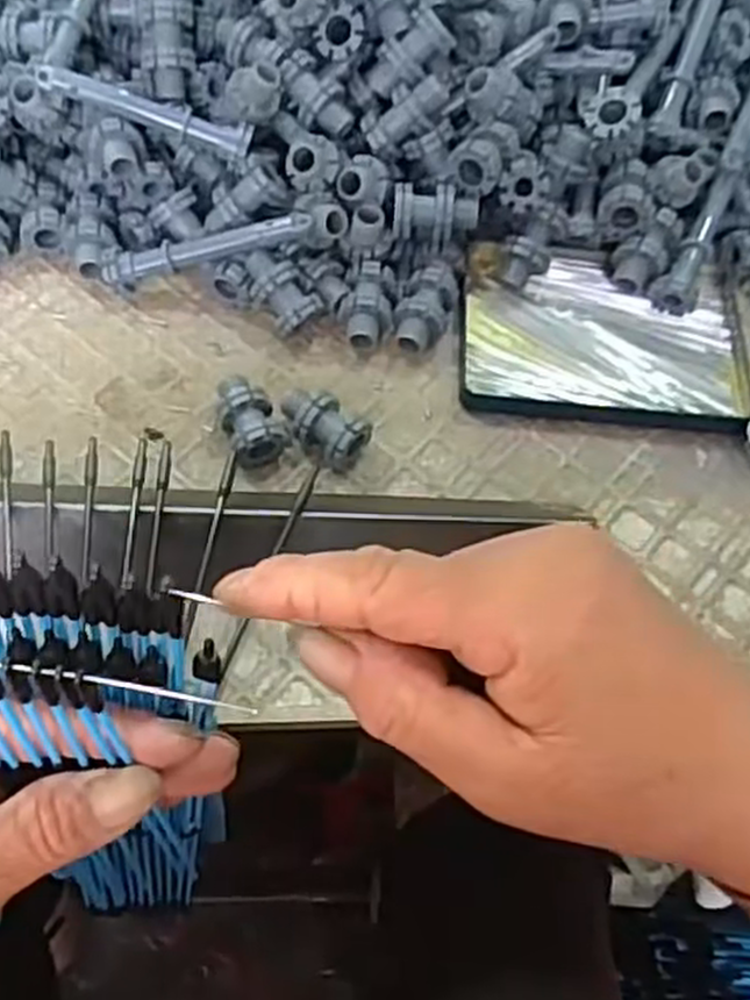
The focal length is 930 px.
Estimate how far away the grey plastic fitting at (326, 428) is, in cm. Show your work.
Endpoints: (283, 399), (360, 457)
Physical span ~ 4.1 cm
Span in pixels = sqrt((360 - 283)**2 + (457 - 399)**2) = 96 px
Distance from the camera = focal length * physical span / span in pixels = 930 * 4.1 / 96 = 39.7 cm
